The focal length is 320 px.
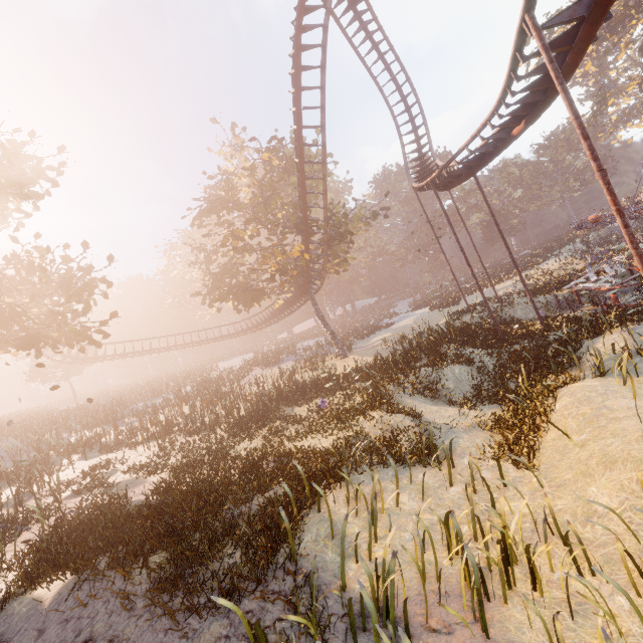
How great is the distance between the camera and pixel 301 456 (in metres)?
10.2

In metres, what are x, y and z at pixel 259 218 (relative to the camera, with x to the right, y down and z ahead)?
(-4.54, -7.57, 23.64)

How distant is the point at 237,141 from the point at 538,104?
2413cm

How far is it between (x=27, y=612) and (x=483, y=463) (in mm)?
10852

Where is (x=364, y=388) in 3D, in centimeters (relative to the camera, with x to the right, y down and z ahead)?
(219, 343, 1648)

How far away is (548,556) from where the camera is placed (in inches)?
201

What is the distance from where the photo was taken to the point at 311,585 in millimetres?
4902

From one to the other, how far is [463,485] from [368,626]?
15.3 ft

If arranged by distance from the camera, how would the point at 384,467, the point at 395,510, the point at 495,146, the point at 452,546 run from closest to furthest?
the point at 452,546
the point at 395,510
the point at 384,467
the point at 495,146

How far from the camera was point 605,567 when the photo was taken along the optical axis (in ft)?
16.0

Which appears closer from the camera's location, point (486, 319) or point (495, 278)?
point (486, 319)

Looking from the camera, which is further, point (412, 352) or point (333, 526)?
point (412, 352)

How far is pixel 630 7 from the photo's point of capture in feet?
94.5

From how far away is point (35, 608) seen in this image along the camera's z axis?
6.67 metres

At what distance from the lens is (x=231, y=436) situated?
595 inches

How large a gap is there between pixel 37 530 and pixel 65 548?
3.03 m

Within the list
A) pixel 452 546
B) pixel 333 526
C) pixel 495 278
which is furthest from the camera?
pixel 495 278

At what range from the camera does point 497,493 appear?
24.6 feet

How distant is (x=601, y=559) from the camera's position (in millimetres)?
5004

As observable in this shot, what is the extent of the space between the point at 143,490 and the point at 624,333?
1868cm

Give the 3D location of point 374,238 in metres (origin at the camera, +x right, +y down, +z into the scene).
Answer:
(13.06, -20.53, 79.62)

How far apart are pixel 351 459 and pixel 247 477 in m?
3.61

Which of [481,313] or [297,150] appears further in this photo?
[481,313]
